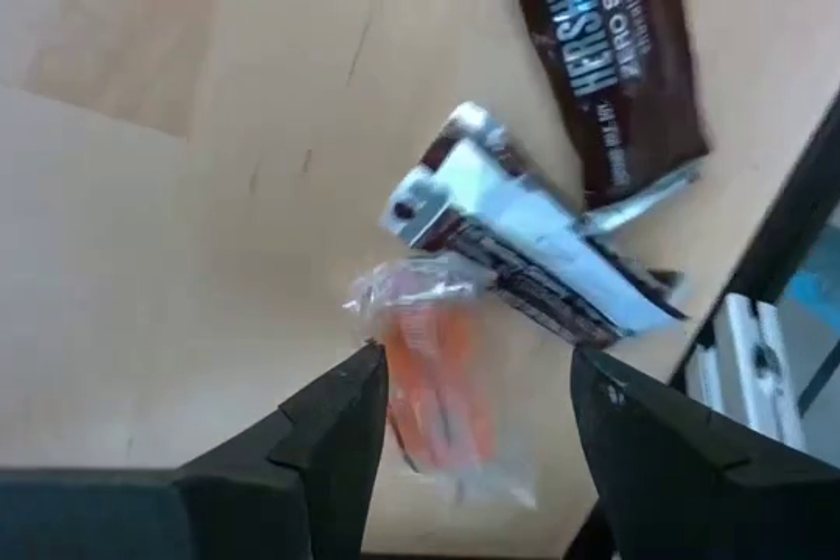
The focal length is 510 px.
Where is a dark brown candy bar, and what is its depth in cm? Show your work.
Location: (610, 44)
Edge pixels: (559, 105), (691, 61)
Span in the image = sqrt((691 - 559)^2 + (105 - 61)^2) = 139 px
Physical span ≈ 2.8 cm
Distance from the camera = focal length * physical span / span in the image = 510 * 2.8 / 139 = 10.3 cm
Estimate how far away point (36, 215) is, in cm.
9.3
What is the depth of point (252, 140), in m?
0.097
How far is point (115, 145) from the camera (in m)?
0.092
